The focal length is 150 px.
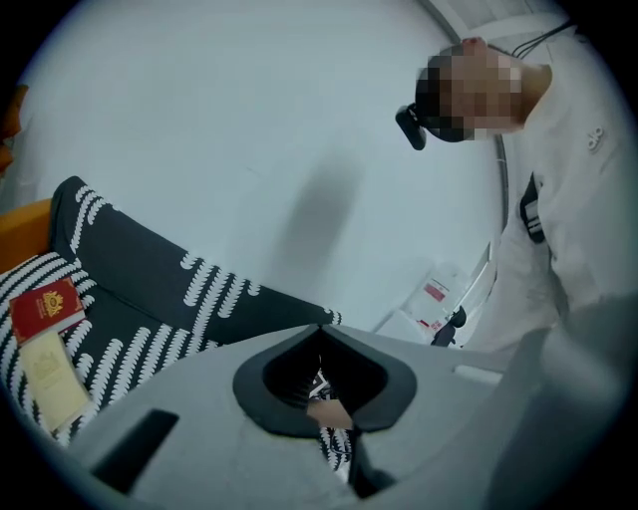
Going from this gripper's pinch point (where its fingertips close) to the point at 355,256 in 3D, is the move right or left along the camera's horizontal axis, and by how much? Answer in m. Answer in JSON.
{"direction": "right", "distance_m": 0.159}

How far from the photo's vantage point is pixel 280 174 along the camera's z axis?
461mm

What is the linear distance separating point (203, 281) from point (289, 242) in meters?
0.347

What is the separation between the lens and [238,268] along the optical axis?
53.9 cm

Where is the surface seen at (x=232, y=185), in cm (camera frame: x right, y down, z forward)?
(-28.2, -21.9, 42.5)

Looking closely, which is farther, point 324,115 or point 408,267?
point 408,267

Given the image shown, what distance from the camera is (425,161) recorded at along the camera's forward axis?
613mm

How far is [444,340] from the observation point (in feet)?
3.264

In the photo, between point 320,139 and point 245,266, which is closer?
point 320,139

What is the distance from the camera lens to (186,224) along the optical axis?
1.364 feet

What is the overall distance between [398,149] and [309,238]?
56.0 cm

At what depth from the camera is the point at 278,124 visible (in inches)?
15.29

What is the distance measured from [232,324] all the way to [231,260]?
0.256 metres

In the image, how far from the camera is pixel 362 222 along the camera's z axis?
0.635 m

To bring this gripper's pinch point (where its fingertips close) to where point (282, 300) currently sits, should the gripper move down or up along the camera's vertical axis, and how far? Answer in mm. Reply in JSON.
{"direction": "down", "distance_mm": 154}

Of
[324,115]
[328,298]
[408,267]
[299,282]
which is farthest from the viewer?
[408,267]

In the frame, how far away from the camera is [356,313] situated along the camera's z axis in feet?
2.889

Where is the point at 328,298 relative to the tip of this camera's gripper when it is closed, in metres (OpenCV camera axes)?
(0.036, 0.178, 0.637)

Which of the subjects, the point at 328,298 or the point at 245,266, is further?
the point at 328,298

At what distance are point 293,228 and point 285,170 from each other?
0.206 metres

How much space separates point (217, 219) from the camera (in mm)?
449

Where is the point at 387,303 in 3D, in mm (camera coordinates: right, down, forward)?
(464, 348, 959)

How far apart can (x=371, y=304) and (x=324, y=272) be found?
17.53 inches

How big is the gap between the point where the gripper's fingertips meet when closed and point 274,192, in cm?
47.8

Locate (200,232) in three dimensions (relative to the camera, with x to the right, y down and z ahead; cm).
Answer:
(-41.5, -7.2, 44.3)

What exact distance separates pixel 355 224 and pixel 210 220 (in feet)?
1.822

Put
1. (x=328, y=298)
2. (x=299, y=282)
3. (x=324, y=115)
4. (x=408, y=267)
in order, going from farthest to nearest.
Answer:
(x=408, y=267), (x=328, y=298), (x=299, y=282), (x=324, y=115)
